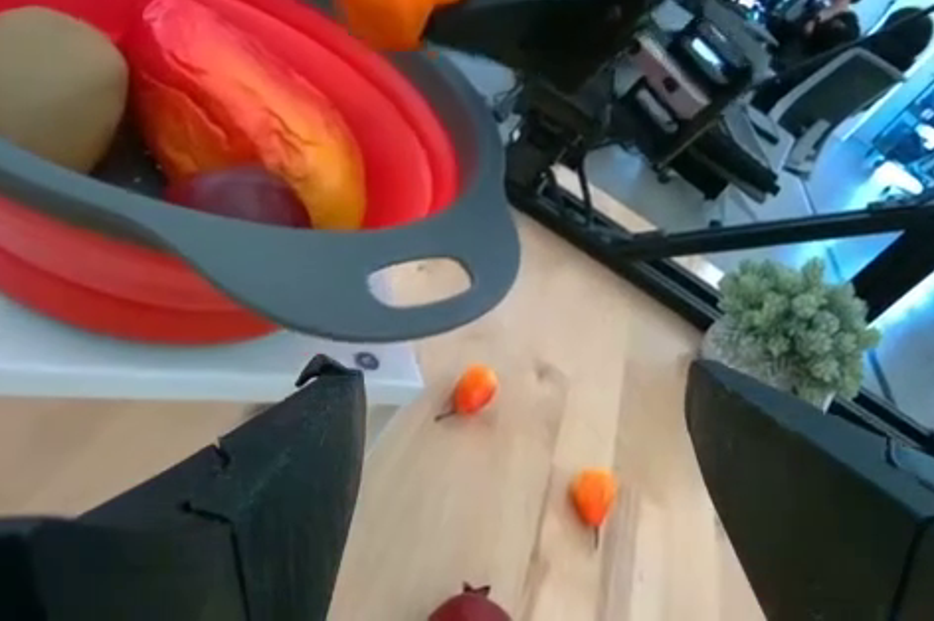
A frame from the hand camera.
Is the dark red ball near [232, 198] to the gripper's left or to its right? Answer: Left.
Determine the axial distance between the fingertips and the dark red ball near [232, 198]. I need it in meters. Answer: 0.083 m or so.
